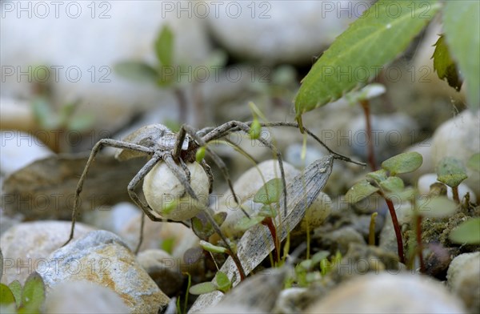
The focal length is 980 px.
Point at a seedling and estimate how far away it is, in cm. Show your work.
Pixel: (387, 187)
Edges: (394, 156), (400, 260)
Size in the image = sqrt((400 - 394)**2 + (260 - 156)**2) = 104 px
Actual size ~ 1.3 cm
Distance from the camera = focal length * actual size / size in the image = 980 * 1.3 / 104 = 12.2 cm
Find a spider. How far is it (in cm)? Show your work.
Pixel: (178, 162)
Edges: (80, 179), (354, 162)
Size in the image = sqrt((354 - 80)**2 + (179 - 162)**2) = 275 px
Actual size ~ 3.7 cm
Distance from the camera = focal length * actual size / size in the image = 980 * 3.7 / 275 = 13.2 cm
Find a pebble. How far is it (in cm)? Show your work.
Pixel: (159, 236)
Edges: (121, 230), (198, 243)
Size in the image = sqrt((198 - 121)**2 + (243 - 230)**2) = 78 px
Actual size ~ 1.3 cm
Distance from the camera = focal length * actual size / size in the image = 980 * 1.3 / 78 = 16.3 cm
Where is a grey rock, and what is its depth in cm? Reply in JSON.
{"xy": [162, 270], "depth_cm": 14.3}
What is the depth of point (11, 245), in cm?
14.9
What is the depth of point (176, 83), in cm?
21.4
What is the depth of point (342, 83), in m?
0.117
